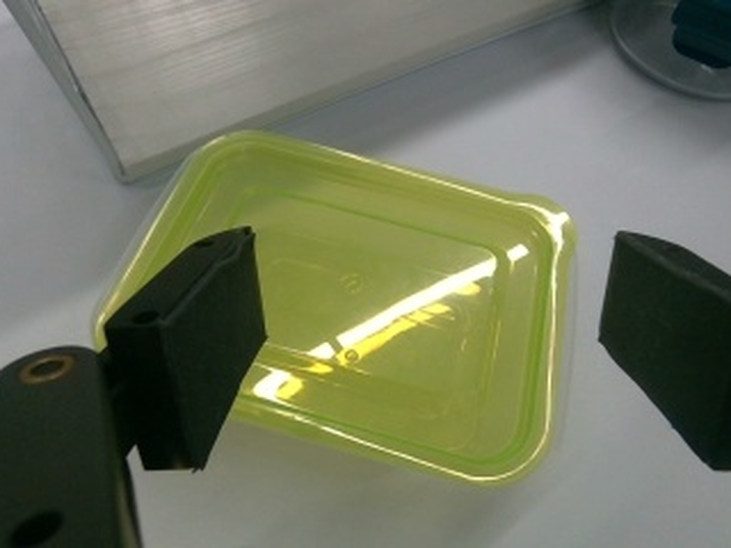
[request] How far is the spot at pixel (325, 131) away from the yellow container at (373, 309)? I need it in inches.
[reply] It comes to 4.3 in.
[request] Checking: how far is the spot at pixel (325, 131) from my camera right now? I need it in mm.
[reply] 273 mm or so.
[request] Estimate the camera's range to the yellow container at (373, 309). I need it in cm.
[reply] Close to 22.1 cm.
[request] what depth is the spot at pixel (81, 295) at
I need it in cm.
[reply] It's roughly 22.3 cm from the lens.
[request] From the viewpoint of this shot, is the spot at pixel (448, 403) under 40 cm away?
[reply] Yes
